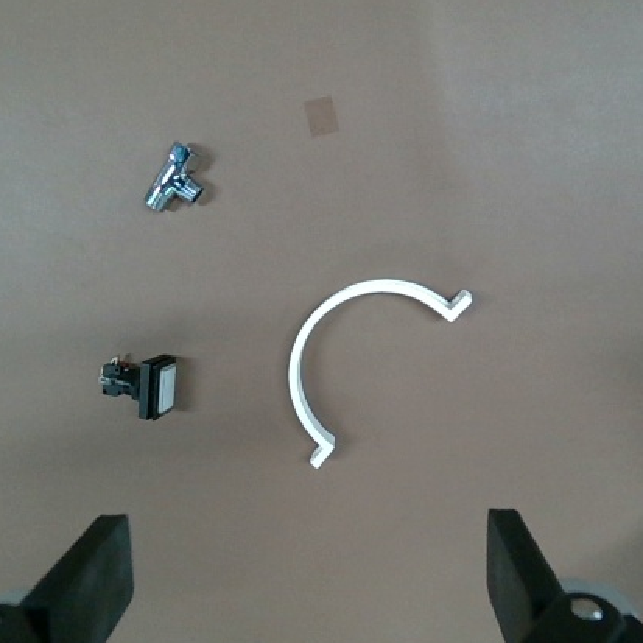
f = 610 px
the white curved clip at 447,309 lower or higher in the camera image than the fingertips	higher
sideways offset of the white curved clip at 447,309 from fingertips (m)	right by 0.089
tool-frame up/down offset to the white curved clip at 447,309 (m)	up by 0.023
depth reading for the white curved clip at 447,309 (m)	0.493
